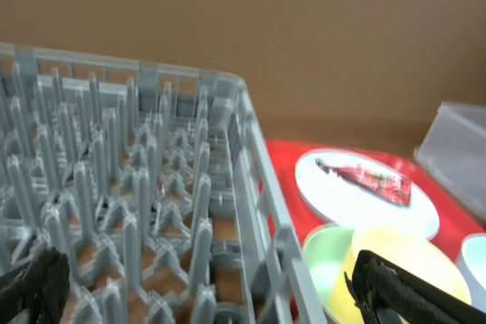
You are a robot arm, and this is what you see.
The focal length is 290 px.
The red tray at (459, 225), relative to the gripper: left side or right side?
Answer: right
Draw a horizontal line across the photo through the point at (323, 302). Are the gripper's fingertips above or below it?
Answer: above
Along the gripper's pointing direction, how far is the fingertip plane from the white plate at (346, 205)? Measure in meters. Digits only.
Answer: 0.251
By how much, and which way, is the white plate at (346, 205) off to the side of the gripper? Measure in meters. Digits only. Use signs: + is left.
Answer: -0.179
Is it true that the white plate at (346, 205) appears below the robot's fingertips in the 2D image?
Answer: no
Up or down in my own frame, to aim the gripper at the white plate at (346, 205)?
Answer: down
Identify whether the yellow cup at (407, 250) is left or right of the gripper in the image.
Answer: right
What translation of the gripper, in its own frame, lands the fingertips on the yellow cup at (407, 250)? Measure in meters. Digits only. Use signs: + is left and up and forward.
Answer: (-0.160, -0.095, 0.109)
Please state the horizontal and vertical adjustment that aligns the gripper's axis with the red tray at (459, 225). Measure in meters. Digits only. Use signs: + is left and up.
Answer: (-0.332, -0.173)
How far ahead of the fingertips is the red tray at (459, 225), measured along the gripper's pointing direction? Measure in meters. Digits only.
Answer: 0.240
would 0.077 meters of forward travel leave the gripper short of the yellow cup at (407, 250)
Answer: yes
